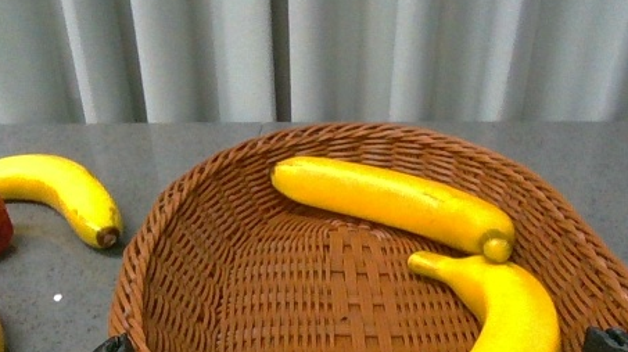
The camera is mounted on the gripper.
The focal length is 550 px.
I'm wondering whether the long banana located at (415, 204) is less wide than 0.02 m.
no
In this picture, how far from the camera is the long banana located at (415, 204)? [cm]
Looks like 37.9 cm.
